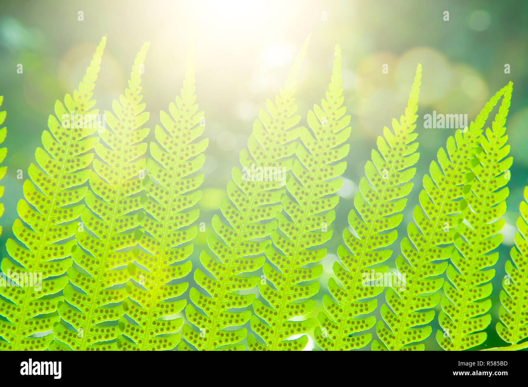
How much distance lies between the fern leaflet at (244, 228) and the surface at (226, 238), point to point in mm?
6 millimeters
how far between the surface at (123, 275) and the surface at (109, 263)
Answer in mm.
6 millimeters
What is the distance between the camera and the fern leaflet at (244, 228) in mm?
144 millimeters
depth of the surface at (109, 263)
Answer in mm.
141 millimeters
